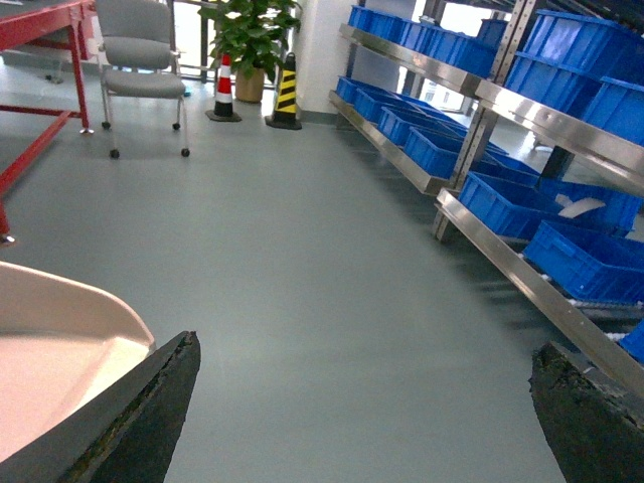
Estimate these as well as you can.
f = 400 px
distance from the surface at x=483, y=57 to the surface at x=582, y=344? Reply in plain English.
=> ~1.51 meters
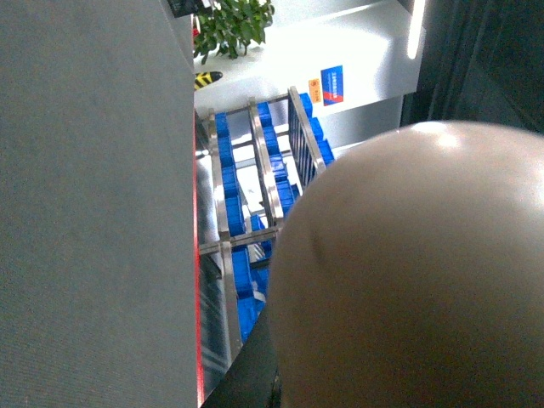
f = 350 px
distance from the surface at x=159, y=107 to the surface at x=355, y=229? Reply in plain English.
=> ~0.80 meters
